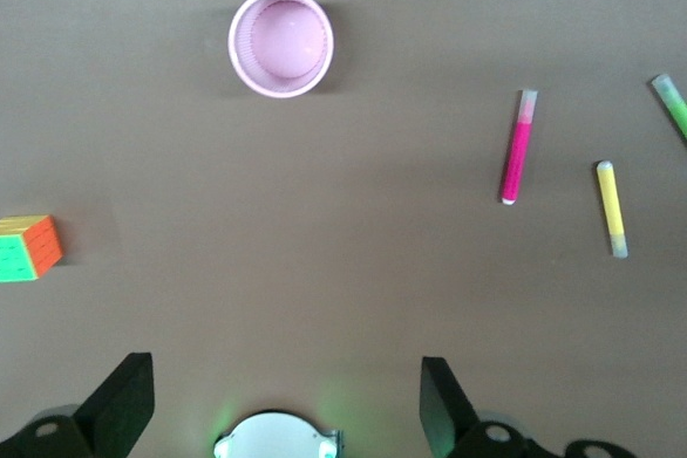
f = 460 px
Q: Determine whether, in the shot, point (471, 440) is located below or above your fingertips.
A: below
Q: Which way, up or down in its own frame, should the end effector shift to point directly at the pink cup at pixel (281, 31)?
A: up
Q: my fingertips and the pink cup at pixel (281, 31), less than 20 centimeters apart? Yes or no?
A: no
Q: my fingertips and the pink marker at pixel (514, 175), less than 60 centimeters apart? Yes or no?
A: yes
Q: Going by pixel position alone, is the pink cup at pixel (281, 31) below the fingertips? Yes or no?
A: no
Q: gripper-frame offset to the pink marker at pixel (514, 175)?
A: 23.9 centimeters right / 7.3 centimeters up / 36.6 centimeters forward
